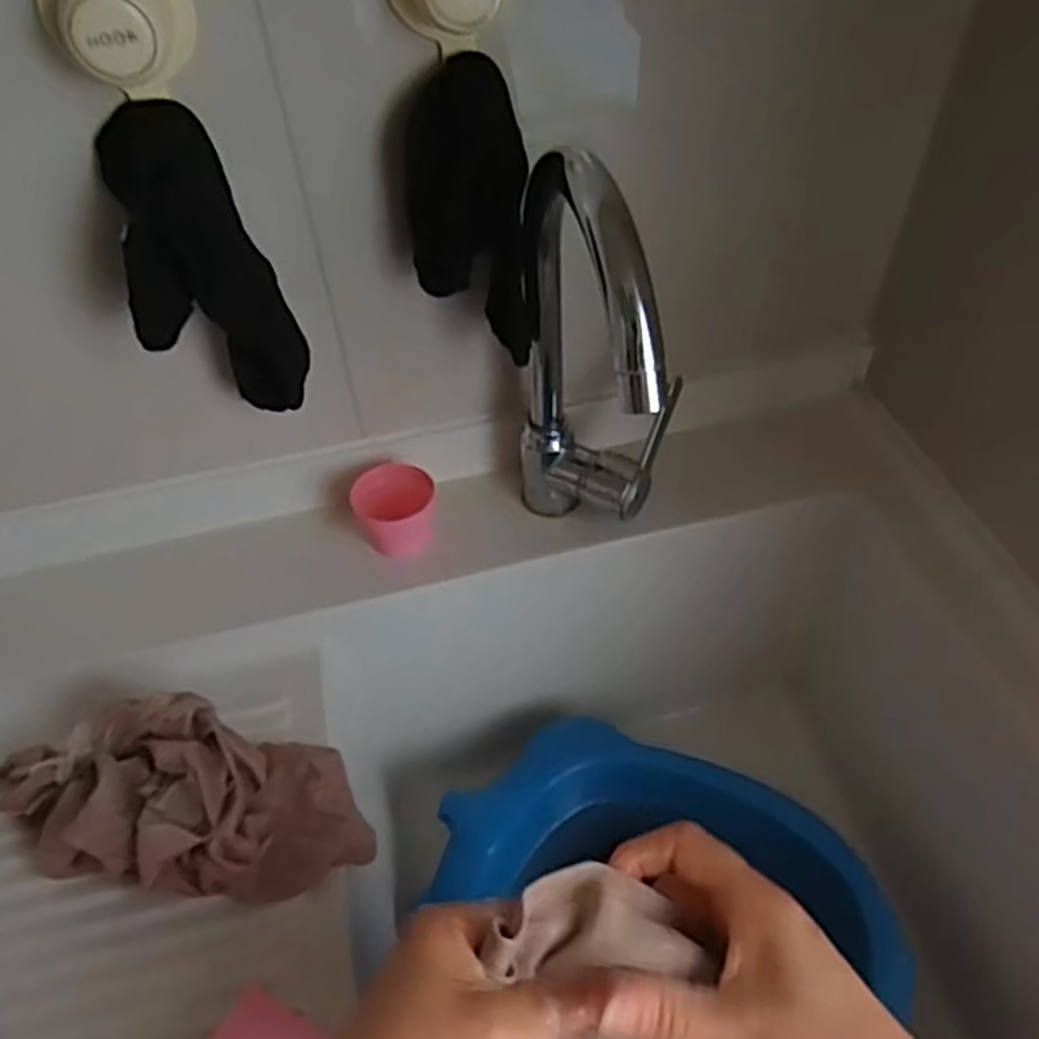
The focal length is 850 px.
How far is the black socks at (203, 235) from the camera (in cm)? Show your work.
Endpoints: (126, 100), (273, 411)
Real size ~ 19.6 cm
Apparent size = sqrt((273 - 126)**2 + (411 - 100)**2) = 344 px
Depth = focal length * real size / apparent size = 850 * 19.6 / 344 = 48.4 cm
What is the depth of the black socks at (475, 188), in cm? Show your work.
Endpoints: (488, 55), (492, 332)
Real size ~ 15.9 cm
Apparent size = sqrt((492 - 488)**2 + (332 - 55)**2) = 277 px
Depth = focal length * real size / apparent size = 850 * 15.9 / 277 = 48.8 cm
